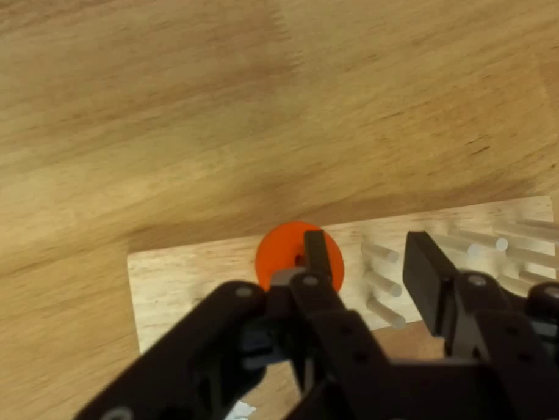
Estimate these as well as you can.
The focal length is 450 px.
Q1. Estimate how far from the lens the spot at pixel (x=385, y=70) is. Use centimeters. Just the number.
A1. 22.0

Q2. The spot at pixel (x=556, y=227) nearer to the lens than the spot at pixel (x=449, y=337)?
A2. no

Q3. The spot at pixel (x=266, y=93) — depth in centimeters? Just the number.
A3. 20.7

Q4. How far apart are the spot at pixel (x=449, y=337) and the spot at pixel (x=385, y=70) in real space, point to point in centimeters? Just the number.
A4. 14.0

